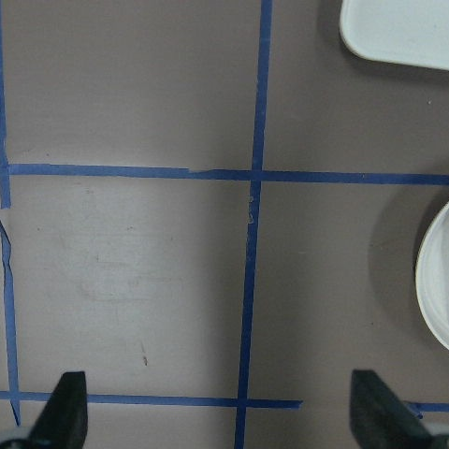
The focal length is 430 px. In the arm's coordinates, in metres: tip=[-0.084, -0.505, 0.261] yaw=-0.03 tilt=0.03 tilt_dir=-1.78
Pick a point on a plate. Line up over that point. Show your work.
Plate: at (439, 281)
Spot straight below the gripper: (197, 244)
Offset right in the picture ~ 0.238 m
Offset up in the picture ~ -0.042 m
Picture right, in the arm's axes = (cos(yaw), sin(yaw)) = (cos(-0.03), sin(-0.03)) = (1.000, -0.030)
Picture up, in the arm's axes = (-sin(yaw), cos(yaw)) = (0.030, 1.000)
Move = offset right * picture right + offset up * picture up = 0.238 * (1.000, -0.030) + (-0.042) * (0.030, 1.000) = (0.237, -0.049) m
New position = tip + move = (-0.084, -0.505) + (0.237, -0.049) = (0.153, -0.554) m
Length of the move = sqrt(0.237**2 + (-0.049)**2) = 0.242 m
Lined up before the move (within 0.02 m)? 0.242 >= 0.02, so no
